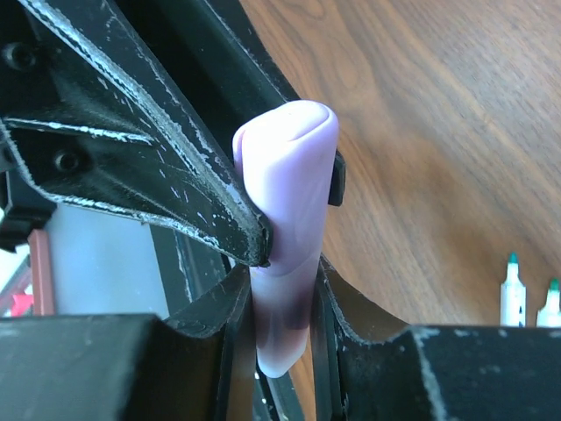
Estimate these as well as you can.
> Determine whether the spot at pixel (484, 86) or the spot at pixel (361, 110) is closer to the camera. Answer in a sentence.
Looking at the spot at pixel (484, 86) and the spot at pixel (361, 110), what sits nearer the lens is the spot at pixel (484, 86).
> Determine whether the spot at pixel (102, 36) or the spot at pixel (203, 96) is closer to the camera. Answer in a sentence.
Looking at the spot at pixel (102, 36) and the spot at pixel (203, 96), what sits nearer the lens is the spot at pixel (102, 36).
> Determine whether the spot at pixel (236, 151) or the spot at pixel (509, 190) is closer to the camera. Answer in a sentence.
Looking at the spot at pixel (236, 151) and the spot at pixel (509, 190), what sits nearer the lens is the spot at pixel (236, 151).
